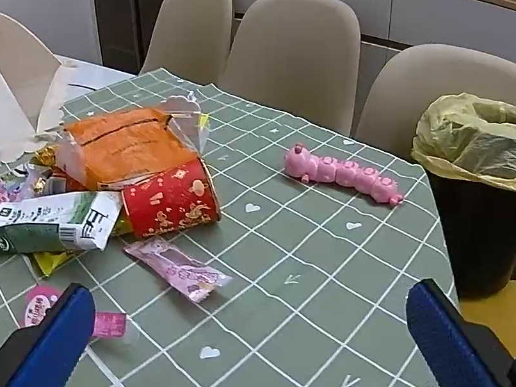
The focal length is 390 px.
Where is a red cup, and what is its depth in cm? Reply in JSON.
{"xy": [171, 197], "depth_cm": 35.3}
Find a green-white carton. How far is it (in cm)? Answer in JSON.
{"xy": [48, 226], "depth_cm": 31.4}
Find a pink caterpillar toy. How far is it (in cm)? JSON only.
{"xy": [341, 177], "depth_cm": 43.8}
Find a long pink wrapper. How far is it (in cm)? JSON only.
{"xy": [182, 271], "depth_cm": 31.8}
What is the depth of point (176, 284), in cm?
30.9
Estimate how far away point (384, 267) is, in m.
0.34
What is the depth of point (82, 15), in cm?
195.5
